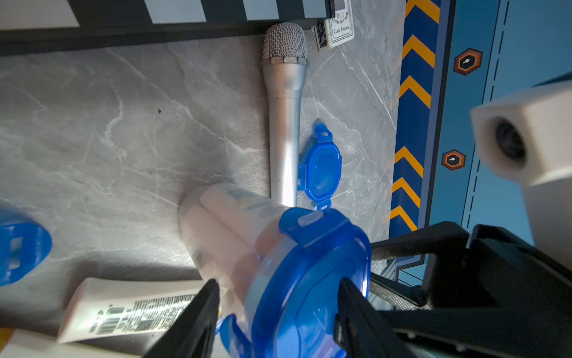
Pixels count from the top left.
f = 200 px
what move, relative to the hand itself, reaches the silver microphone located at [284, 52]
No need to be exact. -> 1 centimeter right, 10 centimeters up and 15 centimeters forward to reach the silver microphone located at [284, 52].
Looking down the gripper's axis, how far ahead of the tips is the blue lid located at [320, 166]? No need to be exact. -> 21 centimeters forward.
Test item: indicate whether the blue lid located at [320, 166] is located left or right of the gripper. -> That's right.
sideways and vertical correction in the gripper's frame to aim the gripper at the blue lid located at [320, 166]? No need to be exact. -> The sideways and vertical offset from the gripper's axis to the blue lid located at [320, 166] is 6 centimeters right and 3 centimeters down.
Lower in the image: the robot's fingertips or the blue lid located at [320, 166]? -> The robot's fingertips are lower in the image.
